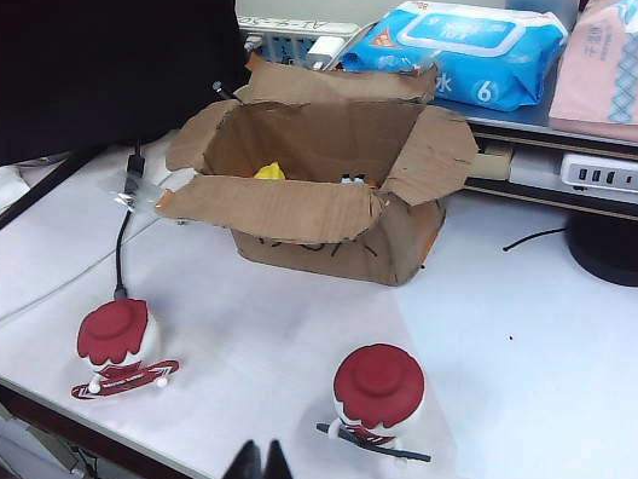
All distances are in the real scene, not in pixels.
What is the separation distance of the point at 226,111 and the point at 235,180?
0.105 metres

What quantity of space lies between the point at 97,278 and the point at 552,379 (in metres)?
0.465

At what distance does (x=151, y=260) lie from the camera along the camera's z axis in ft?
2.018

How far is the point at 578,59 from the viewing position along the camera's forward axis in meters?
0.457

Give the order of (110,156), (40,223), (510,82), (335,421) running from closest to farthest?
(335,421)
(510,82)
(40,223)
(110,156)

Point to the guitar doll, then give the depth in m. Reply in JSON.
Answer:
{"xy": [377, 394], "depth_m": 0.378}

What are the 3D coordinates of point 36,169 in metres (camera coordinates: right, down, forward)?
(-0.401, -0.099, 0.784)

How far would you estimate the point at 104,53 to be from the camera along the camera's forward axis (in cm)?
64.1

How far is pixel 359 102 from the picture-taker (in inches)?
20.25

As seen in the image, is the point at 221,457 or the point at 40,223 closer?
the point at 221,457

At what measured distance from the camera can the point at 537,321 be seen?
1.597ft

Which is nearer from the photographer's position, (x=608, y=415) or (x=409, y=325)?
(x=608, y=415)

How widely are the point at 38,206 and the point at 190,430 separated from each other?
0.424m

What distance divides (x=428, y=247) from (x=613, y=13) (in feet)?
0.856

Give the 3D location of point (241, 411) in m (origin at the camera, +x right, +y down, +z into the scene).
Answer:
(-0.065, 0.144, 0.462)

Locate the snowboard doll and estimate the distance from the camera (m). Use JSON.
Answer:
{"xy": [119, 338], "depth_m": 0.451}

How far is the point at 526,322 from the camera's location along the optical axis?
1.599 ft

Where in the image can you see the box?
(335, 249)

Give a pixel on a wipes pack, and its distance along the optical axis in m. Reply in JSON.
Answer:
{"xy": [468, 47], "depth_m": 0.525}

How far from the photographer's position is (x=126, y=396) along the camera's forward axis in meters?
0.488

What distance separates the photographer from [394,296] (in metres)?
0.529
